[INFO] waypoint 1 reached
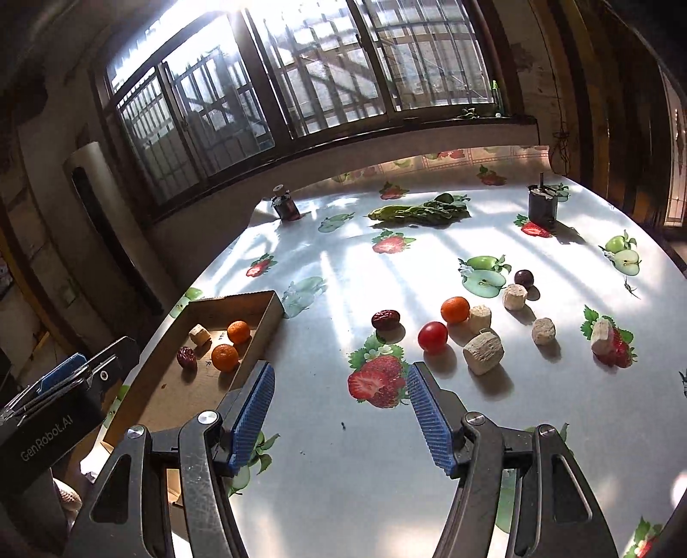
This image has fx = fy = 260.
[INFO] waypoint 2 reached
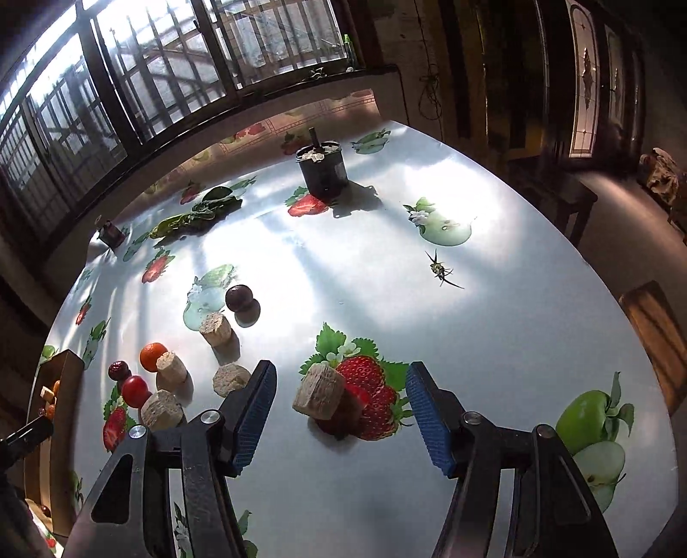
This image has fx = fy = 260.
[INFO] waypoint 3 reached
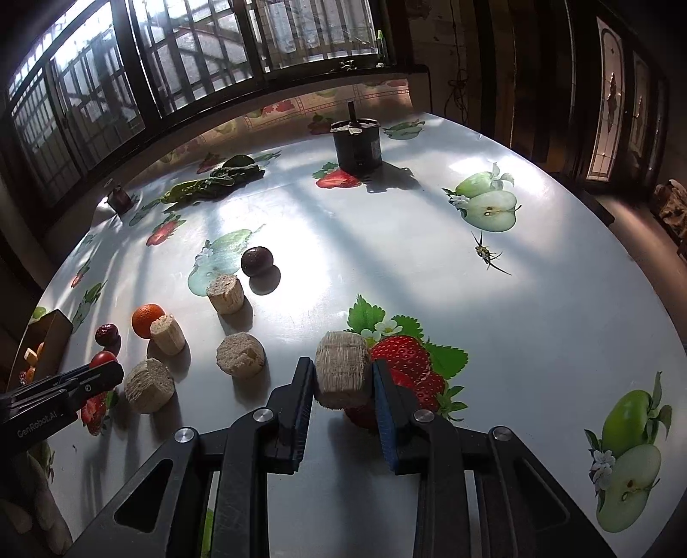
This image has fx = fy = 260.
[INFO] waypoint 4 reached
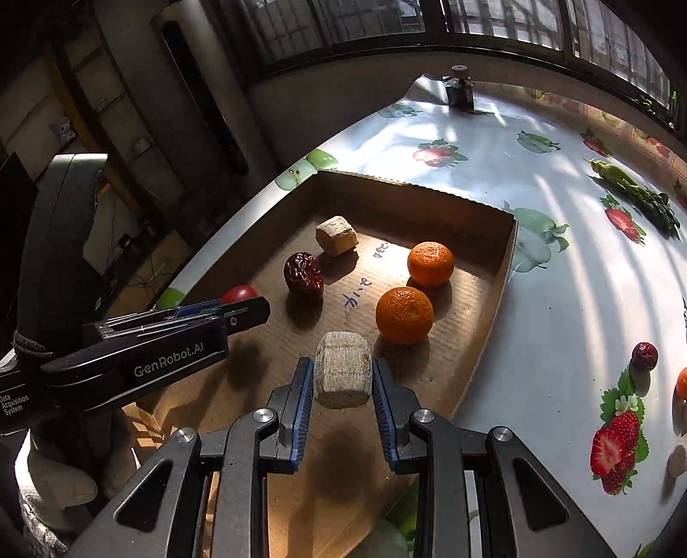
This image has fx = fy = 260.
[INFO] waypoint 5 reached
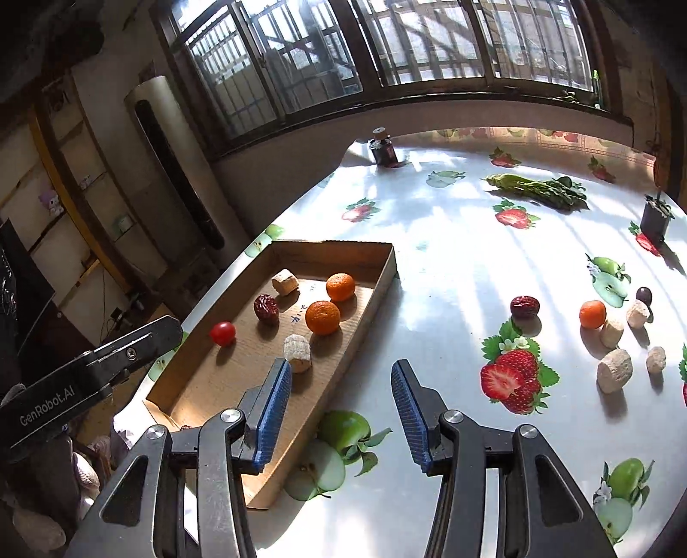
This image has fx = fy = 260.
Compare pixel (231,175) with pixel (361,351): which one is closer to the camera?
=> Pixel (361,351), by the look of it.
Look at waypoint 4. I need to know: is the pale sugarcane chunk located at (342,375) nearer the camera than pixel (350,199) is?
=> yes
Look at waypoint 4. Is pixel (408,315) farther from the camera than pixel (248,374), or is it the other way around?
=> Pixel (248,374) is further.
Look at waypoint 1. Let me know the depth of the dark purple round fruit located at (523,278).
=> Maybe 25.7 cm.
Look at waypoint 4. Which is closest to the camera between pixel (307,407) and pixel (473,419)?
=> It looks like pixel (307,407) is nearer.
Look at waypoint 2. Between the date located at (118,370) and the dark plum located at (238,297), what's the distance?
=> 17.7 cm or so.
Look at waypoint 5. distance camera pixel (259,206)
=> I'd say 186.8 cm.
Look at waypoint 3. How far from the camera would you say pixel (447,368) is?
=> Roughly 13.2 cm from the viewpoint.
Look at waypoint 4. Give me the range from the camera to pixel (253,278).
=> It's about 23.7 cm away.
